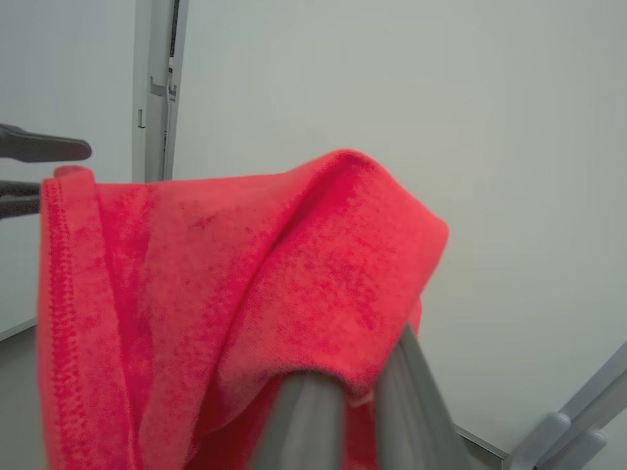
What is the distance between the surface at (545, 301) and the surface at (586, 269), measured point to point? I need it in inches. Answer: Roughly 3.2 inches
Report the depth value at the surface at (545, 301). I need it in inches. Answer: Roughly 19.2 inches
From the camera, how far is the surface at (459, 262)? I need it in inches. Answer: Roughly 21.1 inches
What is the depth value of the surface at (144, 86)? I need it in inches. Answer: Roughly 23.8 inches
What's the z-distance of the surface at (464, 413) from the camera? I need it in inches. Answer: Roughly 24.6 inches
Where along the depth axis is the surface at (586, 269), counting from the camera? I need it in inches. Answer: Roughly 17.6 inches
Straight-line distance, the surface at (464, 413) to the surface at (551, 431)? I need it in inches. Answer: Roughly 6.2 inches
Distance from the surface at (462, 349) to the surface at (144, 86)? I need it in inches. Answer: Roughly 30.3 inches
